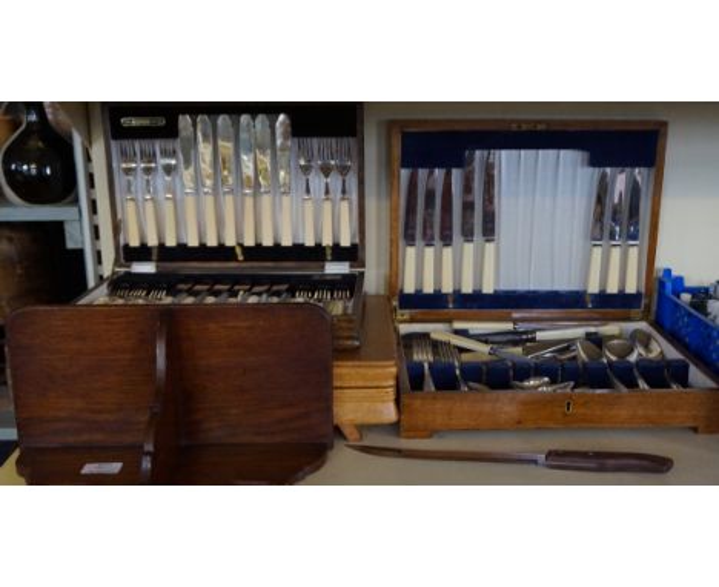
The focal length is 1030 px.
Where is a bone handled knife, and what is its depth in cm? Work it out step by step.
Location: (489, 225)
Opposite edges: (489, 292), (490, 151)
Apparent size = √((490 - 489)² + (292 - 151)²) = 141 px
Actual size ≈ 22.8 cm
Distance from the camera = focal length × actual size / apparent size = 1030 × 22.8 / 141 = 166.6 cm
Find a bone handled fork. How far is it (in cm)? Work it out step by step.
Location: (344, 195)
Opposite edges: (343, 139), (344, 245)
Apparent size = √((344 - 343)² + (245 - 139)²) = 106 px
Actual size ≈ 16.9 cm
Distance from the camera = focal length × actual size / apparent size = 1030 × 16.9 / 106 = 164.2 cm
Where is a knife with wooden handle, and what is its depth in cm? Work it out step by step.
Location: (538, 460)
Opposite edges: (347, 444), (673, 463)
Apparent size = √((673 - 347)² + (463 - 444)²) = 327 px
Actual size ≈ 43.2 cm
Distance from the camera = focal length × actual size / apparent size = 1030 × 43.2 / 327 = 136.1 cm
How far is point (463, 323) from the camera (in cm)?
167.7
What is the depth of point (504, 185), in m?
1.672
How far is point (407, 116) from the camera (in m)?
1.667
